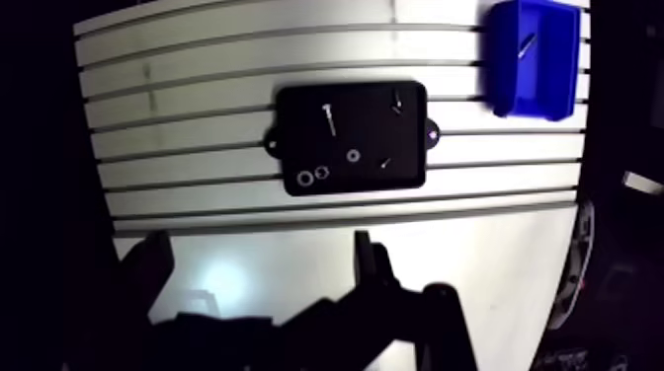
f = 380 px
What distance separates the spot at (109, 77) from the camera? (in millimeters) Format: JSON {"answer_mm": 470}
Give me the depth of the spot at (425, 265). (in millimeters) Format: JSON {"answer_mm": 588}
distance camera the spot at (183, 310)
(in millimeters) Format: JSON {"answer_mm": 612}
Which is further off, the spot at (140, 160) or the spot at (546, 294)? Format: JSON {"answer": "spot at (546, 294)"}
